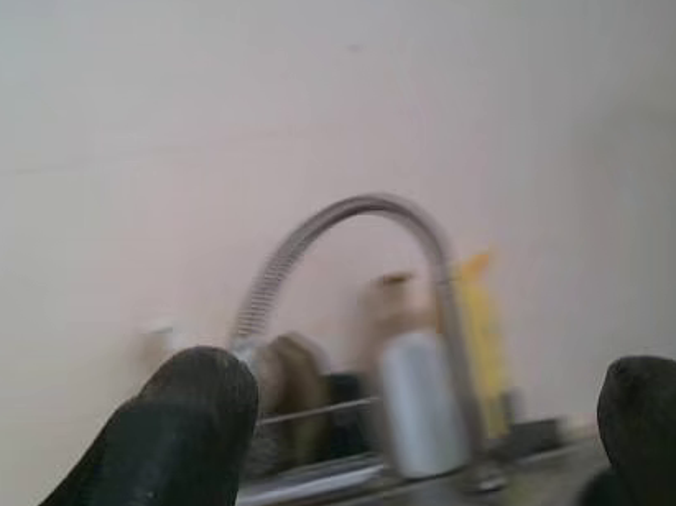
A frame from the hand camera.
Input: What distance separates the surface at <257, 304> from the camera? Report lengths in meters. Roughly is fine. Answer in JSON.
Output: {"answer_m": 0.42}
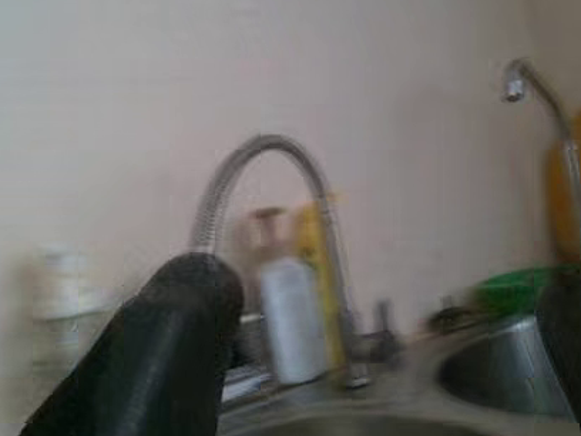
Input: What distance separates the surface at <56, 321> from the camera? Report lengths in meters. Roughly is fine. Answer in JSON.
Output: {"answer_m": 0.50}
